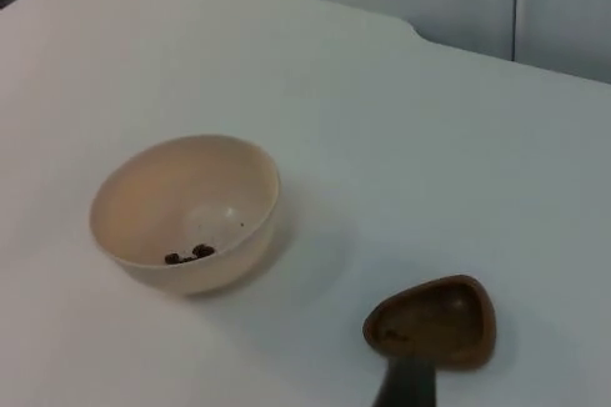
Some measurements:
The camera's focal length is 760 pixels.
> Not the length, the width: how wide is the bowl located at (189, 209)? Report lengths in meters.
0.141 m.
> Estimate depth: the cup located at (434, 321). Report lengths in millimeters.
556 mm.
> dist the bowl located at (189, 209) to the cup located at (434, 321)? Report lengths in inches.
9.6 in.
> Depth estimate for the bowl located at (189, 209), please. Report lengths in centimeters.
65.9 cm.
